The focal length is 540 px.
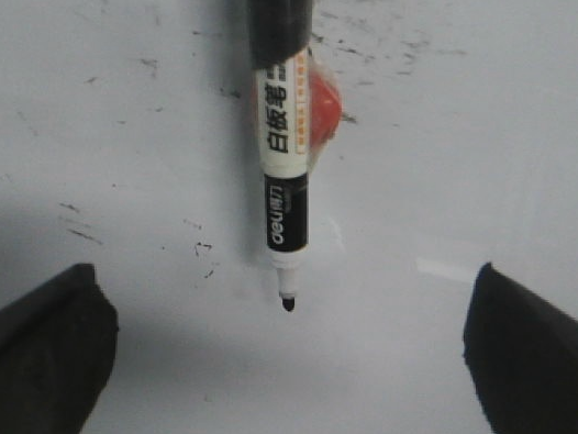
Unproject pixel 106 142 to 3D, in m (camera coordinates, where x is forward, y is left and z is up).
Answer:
(0.189, 0.064, 0.026)

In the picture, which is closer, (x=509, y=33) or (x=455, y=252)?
(x=509, y=33)

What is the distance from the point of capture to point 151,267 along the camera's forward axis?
0.220 metres

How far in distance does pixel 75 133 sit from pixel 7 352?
0.427 ft

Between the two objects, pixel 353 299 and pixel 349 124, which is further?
pixel 353 299

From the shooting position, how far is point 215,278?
0.223m

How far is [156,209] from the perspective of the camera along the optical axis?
0.204m

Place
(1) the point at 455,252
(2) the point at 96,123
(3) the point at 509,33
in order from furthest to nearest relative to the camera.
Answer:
(1) the point at 455,252, (2) the point at 96,123, (3) the point at 509,33

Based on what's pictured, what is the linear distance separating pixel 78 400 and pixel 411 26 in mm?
136

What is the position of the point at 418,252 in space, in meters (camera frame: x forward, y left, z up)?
(0.212, -0.051, -0.014)

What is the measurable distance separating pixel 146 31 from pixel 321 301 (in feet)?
0.415

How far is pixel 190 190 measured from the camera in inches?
7.86

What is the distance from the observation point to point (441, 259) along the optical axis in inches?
8.42

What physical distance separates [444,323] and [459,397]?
0.049 metres

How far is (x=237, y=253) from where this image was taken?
216 millimetres

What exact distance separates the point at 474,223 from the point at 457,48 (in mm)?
68

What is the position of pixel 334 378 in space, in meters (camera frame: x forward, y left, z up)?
(0.256, -0.021, -0.075)

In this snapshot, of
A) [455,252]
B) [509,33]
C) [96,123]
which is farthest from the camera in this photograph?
[455,252]

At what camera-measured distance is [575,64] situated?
16.9 cm

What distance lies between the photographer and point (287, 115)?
0.153 m

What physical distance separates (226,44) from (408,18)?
0.057 m

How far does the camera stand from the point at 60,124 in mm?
186
